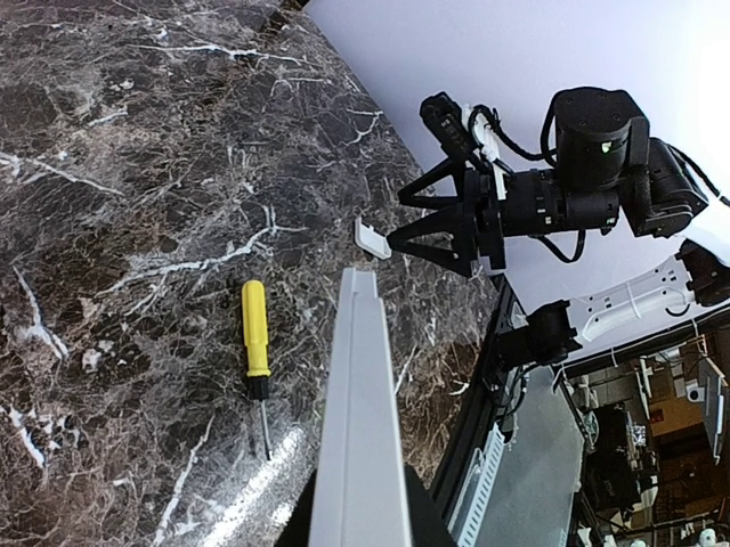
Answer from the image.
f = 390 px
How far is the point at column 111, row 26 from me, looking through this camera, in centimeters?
30.1 cm

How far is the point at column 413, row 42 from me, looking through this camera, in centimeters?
64.5 cm

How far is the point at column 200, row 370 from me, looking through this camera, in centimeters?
27.1 cm

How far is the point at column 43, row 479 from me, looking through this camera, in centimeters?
16.1 cm

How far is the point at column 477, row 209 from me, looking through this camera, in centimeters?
29.4 cm

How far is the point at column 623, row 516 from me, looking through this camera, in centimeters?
279.6 cm

